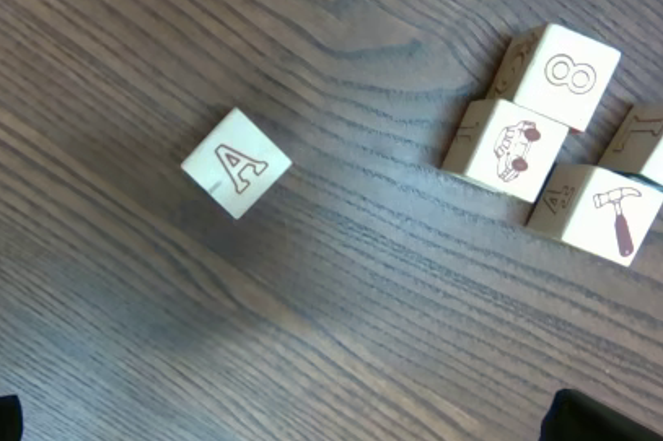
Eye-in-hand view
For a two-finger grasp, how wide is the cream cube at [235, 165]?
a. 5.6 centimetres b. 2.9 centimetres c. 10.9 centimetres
b
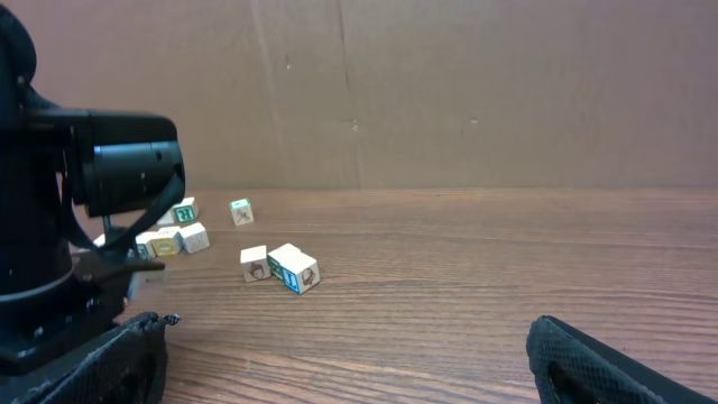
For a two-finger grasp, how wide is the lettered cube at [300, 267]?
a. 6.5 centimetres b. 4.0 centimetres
b
